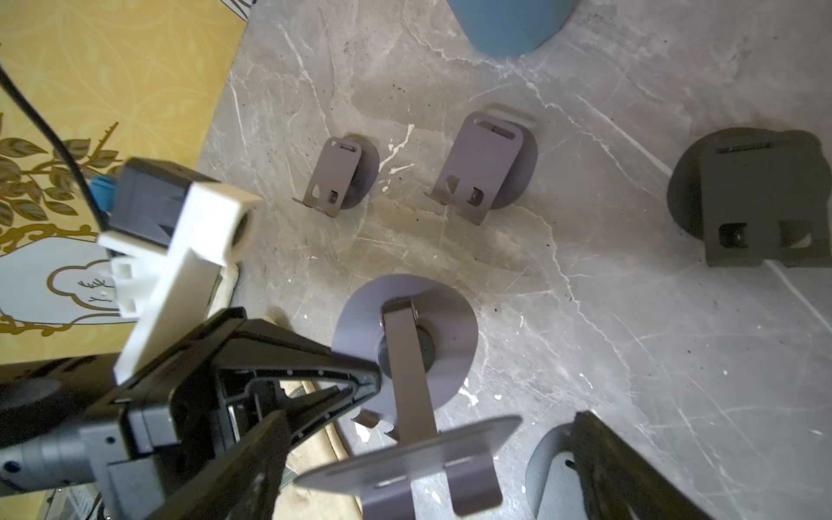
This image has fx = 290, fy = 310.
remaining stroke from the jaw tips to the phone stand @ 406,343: 4.6 cm
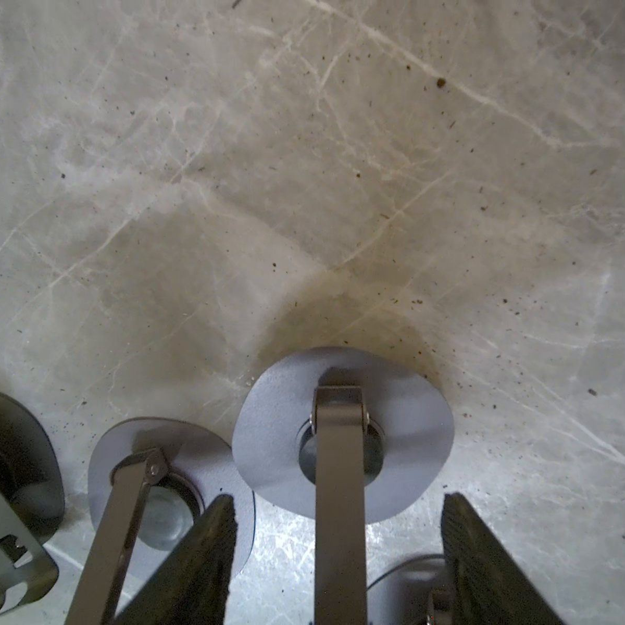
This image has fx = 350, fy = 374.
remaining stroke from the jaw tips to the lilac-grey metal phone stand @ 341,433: 2.3 cm
